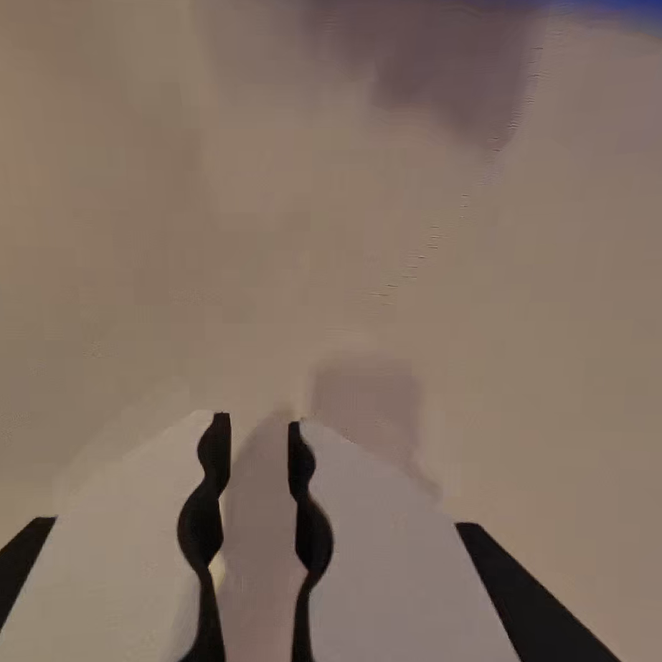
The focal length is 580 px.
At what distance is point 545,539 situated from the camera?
0.27 m

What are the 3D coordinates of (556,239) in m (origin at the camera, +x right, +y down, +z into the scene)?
(0.105, -0.037, 0.312)

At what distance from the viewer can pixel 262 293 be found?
285mm

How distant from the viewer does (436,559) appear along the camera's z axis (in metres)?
0.08

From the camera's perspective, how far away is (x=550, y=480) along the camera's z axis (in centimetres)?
27.9

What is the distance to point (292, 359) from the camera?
0.913 feet

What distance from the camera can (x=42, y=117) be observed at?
0.29 metres

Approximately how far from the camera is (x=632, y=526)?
27.8cm

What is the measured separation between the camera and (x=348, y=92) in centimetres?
31.9

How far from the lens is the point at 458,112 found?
0.32 meters
